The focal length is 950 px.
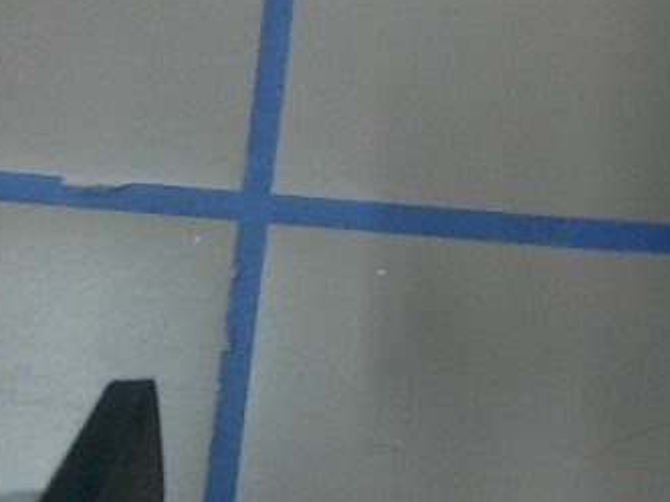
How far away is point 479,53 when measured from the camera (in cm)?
30.7

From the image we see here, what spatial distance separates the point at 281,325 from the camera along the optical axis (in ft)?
1.001

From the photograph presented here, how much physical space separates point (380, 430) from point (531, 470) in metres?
0.049

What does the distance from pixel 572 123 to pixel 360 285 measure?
8.7cm

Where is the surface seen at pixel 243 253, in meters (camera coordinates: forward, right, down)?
(0.307, -0.029, 0.000)

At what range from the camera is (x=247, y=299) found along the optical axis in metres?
0.306

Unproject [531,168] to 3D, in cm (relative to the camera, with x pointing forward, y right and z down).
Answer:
(30.4, 6.4, -2.7)

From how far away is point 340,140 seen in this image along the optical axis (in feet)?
1.009

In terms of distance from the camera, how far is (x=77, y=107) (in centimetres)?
31.2

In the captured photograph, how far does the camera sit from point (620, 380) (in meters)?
0.299

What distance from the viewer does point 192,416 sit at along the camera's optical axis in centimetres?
30.5

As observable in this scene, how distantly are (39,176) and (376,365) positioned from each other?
126 millimetres

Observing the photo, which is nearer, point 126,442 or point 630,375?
point 126,442

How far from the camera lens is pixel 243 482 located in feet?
0.993

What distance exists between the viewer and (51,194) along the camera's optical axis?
0.311 m

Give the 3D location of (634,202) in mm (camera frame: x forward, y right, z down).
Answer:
(302, 97, -16)

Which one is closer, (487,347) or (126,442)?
(126,442)

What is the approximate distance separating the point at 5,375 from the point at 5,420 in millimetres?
14

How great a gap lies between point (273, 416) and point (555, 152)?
4.89 inches

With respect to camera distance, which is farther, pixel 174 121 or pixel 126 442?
pixel 174 121

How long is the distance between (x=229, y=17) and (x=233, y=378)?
11.8 centimetres
